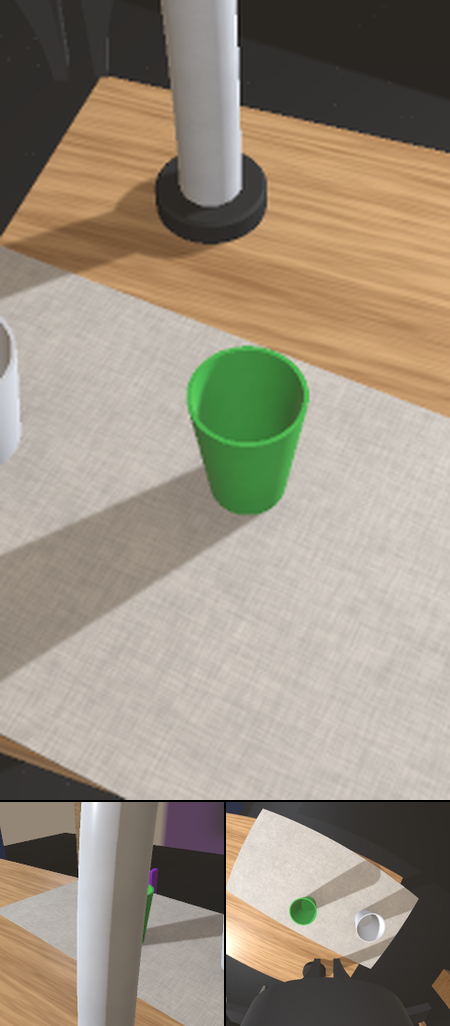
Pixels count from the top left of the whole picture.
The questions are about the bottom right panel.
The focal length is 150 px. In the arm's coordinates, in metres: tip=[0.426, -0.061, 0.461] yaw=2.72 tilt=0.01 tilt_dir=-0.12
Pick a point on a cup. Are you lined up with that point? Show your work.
Cup: pixel (303, 910)
Where the gripper would land: (329, 899)
Gap right in the picture ≈ -0.081 m
Gap up in the picture ≈ -0.036 m
Picture right, in the arm's axes = (cos(yaw), sin(yaw)) = (cos(2.72), sin(2.72)) = (-0.912, 0.409)
Picture up, in the arm's axes = (-sin(yaw), cos(yaw)) = (-0.409, -0.912)
Move = gap right * picture right + gap up * picture up = -0.081 * (-0.912, 0.409) + (-0.036) * (-0.409, -0.912) = (0.089, 0.000) m
Goal = tip + move = (0.426, -0.061) + (0.089, 0.000) = (0.515, -0.061) m
Distance to move = sqrt(0.089^2 + 0.000^2) = 0.089 m
Lined up (within 0.02 m)? 0.089 >= 0.02, so no
